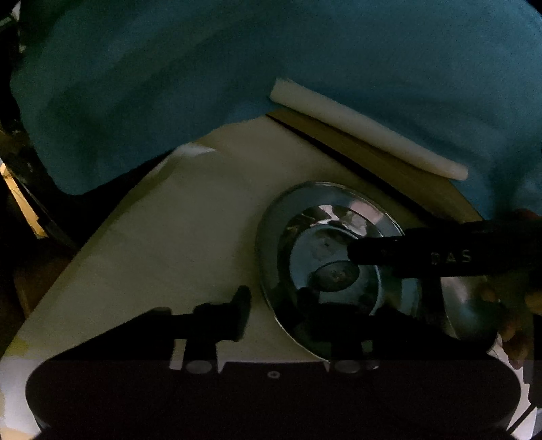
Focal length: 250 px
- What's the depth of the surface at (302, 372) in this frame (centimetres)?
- About 5.5 cm.
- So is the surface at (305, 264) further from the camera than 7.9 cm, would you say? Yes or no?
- Yes
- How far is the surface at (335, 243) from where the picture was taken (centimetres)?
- 21.1 cm or so.
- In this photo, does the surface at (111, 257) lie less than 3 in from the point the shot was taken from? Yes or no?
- No
